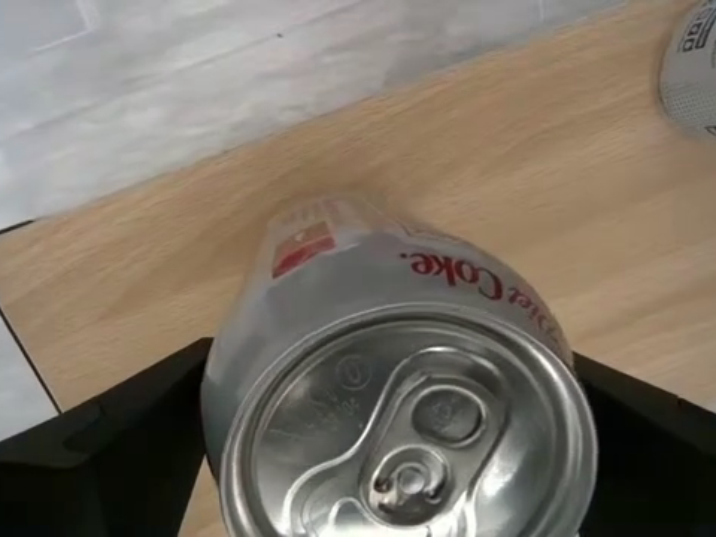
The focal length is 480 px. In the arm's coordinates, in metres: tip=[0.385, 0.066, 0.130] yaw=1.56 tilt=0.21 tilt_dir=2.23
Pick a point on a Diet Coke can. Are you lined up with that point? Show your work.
Diet Coke can: pixel (397, 403)
Going straight down, the gripper lands at: (364, 358)
Error right in the picture ~ -0.002 m
Error up in the picture ~ 0.005 m (measured parallel to the ground, though from here the point appears below the landing spot)
Picture right, in the arm's axes = (cos(yaw), sin(yaw)) = (cos(1.56), sin(1.56)) = (0.011, 1.000)
Picture up, in the arm's axes = (-sin(yaw), cos(yaw)) = (-1.000, 0.011)
Move = error right * picture right + error up * picture up = -0.002 * (0.011, 1.000) + 0.005 * (-1.000, 0.011) = (-0.005, -0.002) m
Goal = tip + move = (0.385, 0.066) + (-0.005, -0.002) = (0.380, 0.064) m
Distance to move = sqrt((-0.005)**2 + (-0.002)**2) = 0.005 m
Lined up (within 0.02 m)? 0.005 < 0.02, so yes
